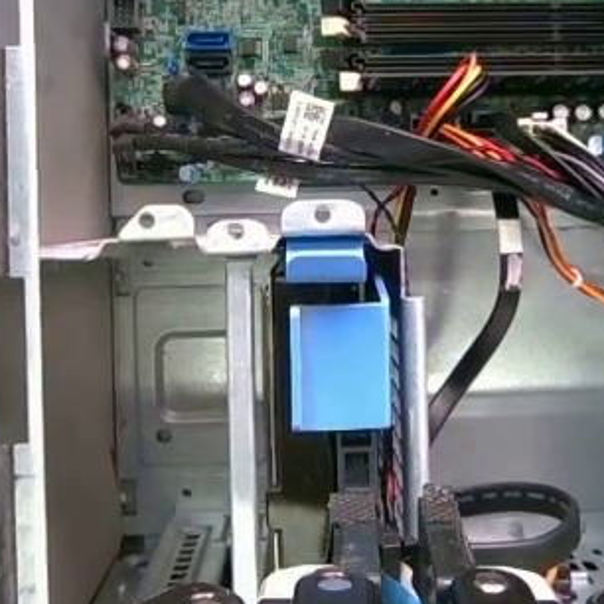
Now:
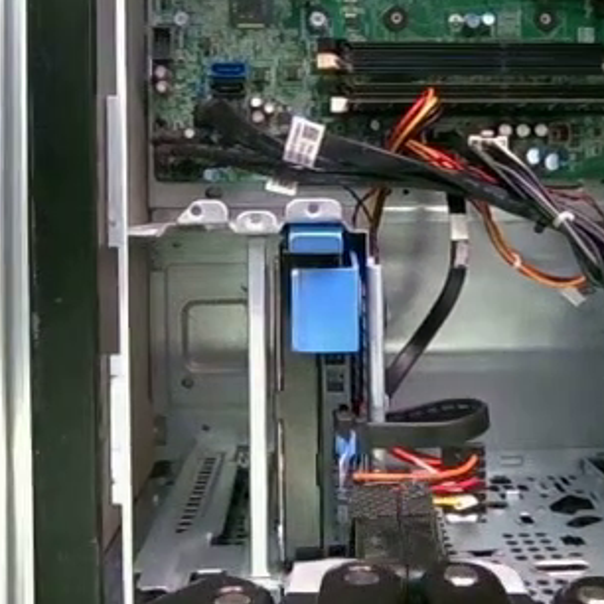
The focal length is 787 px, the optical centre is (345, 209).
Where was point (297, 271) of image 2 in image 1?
[297, 308]
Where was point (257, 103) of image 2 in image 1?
[246, 82]
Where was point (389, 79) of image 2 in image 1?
[413, 50]
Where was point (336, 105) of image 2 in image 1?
[346, 83]
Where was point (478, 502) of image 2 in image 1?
out of view
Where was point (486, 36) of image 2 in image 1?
out of view
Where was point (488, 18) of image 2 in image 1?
out of view
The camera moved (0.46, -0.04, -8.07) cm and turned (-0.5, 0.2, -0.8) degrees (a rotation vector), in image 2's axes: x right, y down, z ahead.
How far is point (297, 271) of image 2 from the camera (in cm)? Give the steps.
Same point in image 1: (297, 308)
Lens distortion: small
With the camera's turn undone = (297, 308) rotated by (0.5, -0.2, 0.8) degrees = (293, 300)
Parallax in y = 300 - 271 = 29 px
Pixels from centre = 300 - 209 = 91 px
Depth = (focal length × move down - pixels from centre × move ahead) / parallax = (787 × (-0.04) - 91 × (-8.07)) / 29 = (-31.48 - (-734.37)) / 29 = 702.89 / 29 = 24.2 cm
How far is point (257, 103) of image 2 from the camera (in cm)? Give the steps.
Same point in image 1: (246, 82)
Lens distortion: small
With the camera's turn undone = (246, 82) rotated by (0.5, -0.2, 0.8) degrees = (245, 73)
Parallax in y = 73 - 103 = -30 px
Pixels from centre = 73 - 209 = -136 px
Depth = (focal length × move down - pixels from centre × move ahead) / parallax = (787 × (-0.04) - (-136) × (-8.07)) / (-30) = (-31.48 - 1097.52) / (-30) = -1129 / (-30) = 37.6 cm
